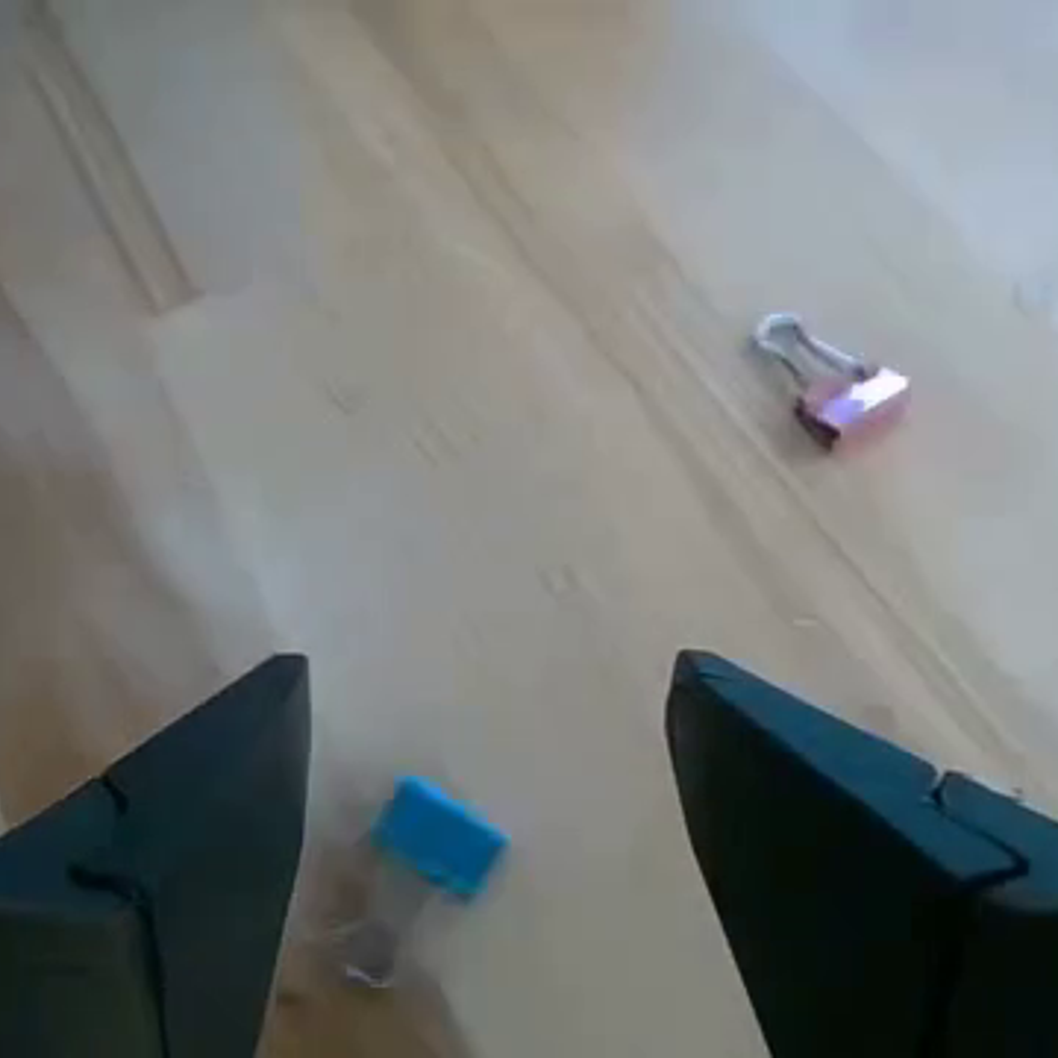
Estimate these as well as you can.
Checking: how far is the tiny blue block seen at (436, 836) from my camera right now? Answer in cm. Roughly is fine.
Roughly 12 cm.
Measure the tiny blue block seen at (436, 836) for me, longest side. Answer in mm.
Roughly 15 mm.
